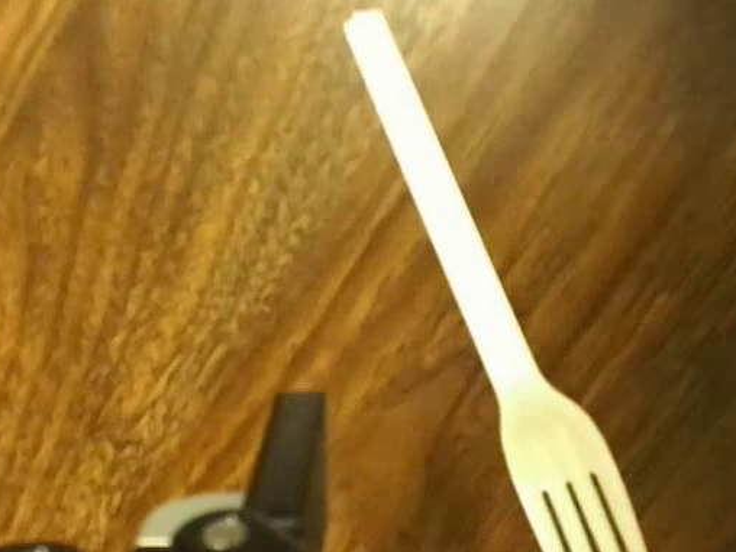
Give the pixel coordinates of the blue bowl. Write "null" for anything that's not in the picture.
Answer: null
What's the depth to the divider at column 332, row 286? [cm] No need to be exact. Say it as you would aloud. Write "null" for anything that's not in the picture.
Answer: null
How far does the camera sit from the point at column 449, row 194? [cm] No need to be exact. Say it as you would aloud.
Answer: twenty-five centimetres
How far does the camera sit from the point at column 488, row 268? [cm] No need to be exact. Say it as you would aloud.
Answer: twenty-five centimetres
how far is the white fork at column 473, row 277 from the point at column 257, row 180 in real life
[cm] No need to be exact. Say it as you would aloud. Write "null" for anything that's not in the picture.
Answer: six centimetres
